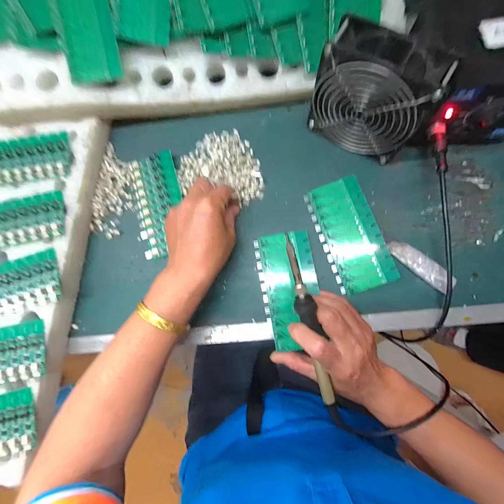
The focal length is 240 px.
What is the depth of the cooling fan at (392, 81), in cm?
27.1
